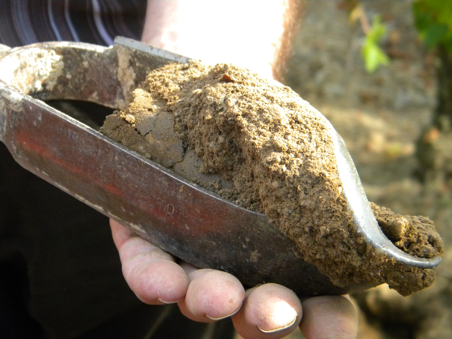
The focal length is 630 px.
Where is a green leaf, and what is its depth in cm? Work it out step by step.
Pixel: (374, 47)
Opposite edges: (372, 72), (377, 15)
Apparent size = √((377 - 372)² + (72 - 15)²) = 57 px
True size ≈ 5.0 cm
Distance = focal length × true size / apparent size = 630 × 5.0 / 57 = 55.3 cm
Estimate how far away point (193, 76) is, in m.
0.28
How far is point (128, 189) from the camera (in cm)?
25.2
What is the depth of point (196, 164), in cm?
25.8
